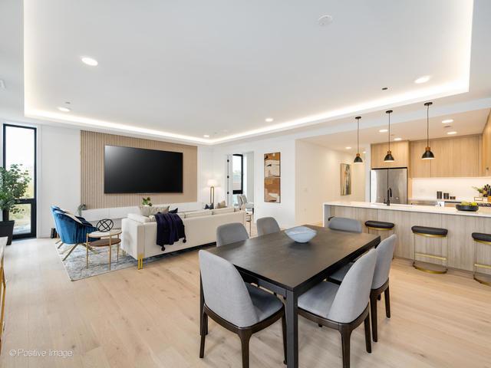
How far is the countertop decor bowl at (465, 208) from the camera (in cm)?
332.9
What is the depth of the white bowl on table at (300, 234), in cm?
228.5
